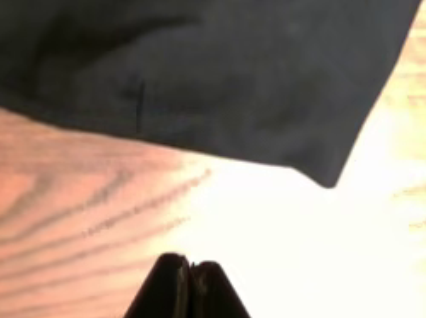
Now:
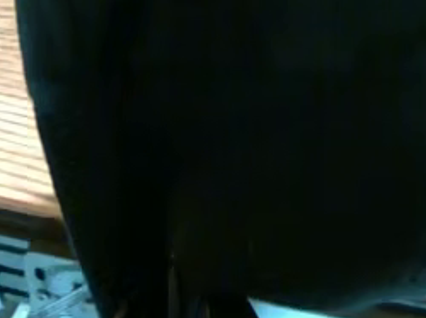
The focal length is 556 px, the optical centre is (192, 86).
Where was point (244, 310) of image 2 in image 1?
on the gripper
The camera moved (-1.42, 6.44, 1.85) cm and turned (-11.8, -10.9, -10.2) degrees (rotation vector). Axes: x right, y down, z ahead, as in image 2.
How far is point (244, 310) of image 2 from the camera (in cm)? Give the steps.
Match in image 1: it moves with the camera, so can't triangulate
Estimated depth ≈ 7.2 cm
